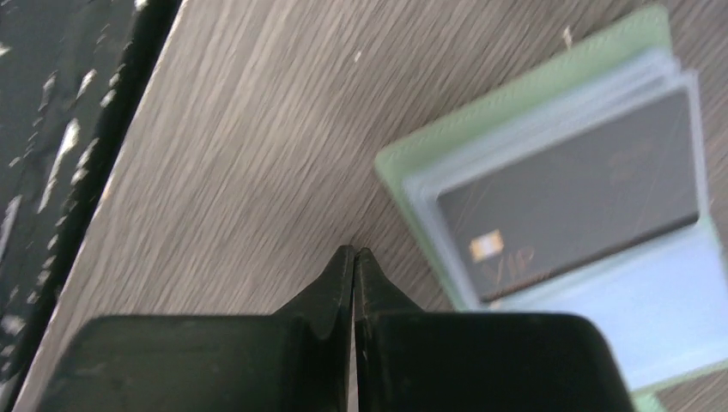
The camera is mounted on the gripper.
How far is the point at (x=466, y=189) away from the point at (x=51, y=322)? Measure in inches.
7.5
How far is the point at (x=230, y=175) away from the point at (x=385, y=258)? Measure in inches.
2.8
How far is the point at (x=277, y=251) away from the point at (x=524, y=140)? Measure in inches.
4.0
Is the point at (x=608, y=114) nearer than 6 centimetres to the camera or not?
No
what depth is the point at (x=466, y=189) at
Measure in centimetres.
12.9
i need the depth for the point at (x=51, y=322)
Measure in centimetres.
16.6
